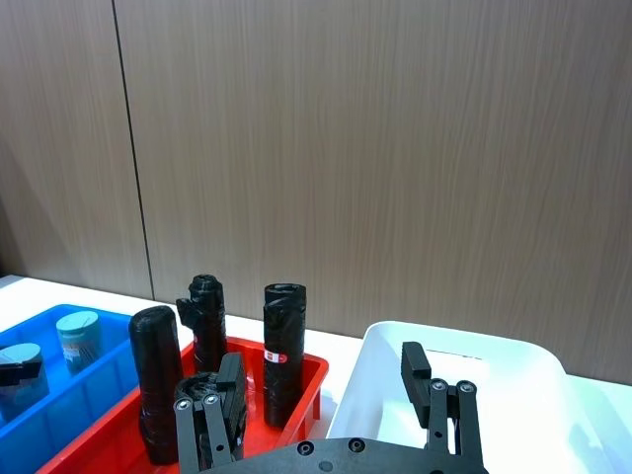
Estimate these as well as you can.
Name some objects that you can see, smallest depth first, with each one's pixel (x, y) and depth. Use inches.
1. black plastic bag roll: [155, 349], 14.1 in
2. red plastic bin: [114, 443], 14.5 in
3. white plastic bin: [531, 422], 16.1 in
4. black plastic bag roll: [284, 306], 16.1 in
5. blue plastic bin: [74, 403], 16.5 in
6. black plastic bag roll: [203, 313], 17.4 in
7. blue lidded canister: [78, 333], 19.4 in

